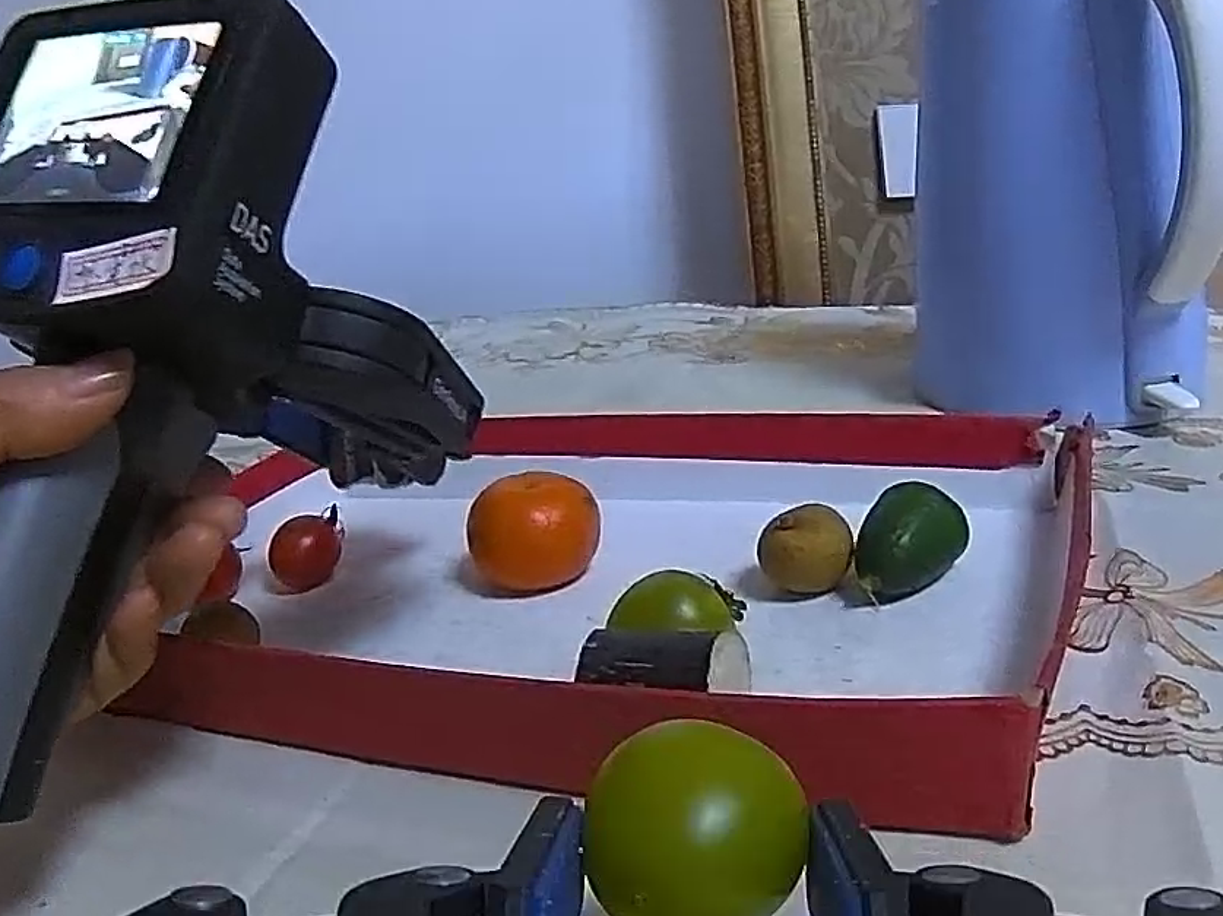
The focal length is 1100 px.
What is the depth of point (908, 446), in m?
0.388
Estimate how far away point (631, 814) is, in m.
0.135
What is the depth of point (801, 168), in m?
0.967
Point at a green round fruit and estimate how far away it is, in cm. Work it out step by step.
Location: (669, 601)
Opposite edges: (617, 601), (740, 601)
Size in pixels = 740 - 617 = 123 px
Physical size ~ 3.3 cm
Depth = focal length * physical size / size in pixels = 1100 * 3.3 / 123 = 29.5 cm
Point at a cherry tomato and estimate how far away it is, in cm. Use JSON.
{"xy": [304, 555], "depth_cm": 37.9}
